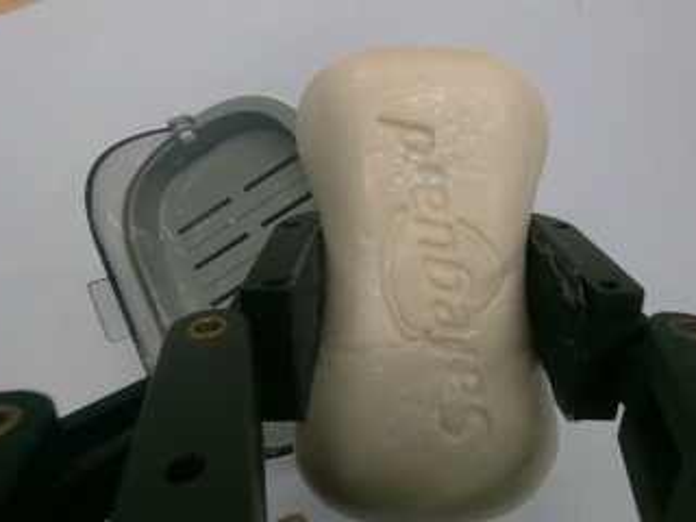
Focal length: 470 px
What's the distance from my viewpoint to pixel column 264, row 185? A rough figure will do.
Roughly 0.18 metres.
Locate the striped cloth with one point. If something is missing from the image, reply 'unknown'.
unknown
Pixel column 172, row 125 — depth? A rough figure will do.
It's about 0.17 metres away.
distance camera the open grey soap box at column 185, row 233
A rough figure will do. If something is missing from the image, reply 'unknown'.
Maybe 0.18 metres.
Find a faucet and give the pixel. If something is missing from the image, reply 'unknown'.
unknown
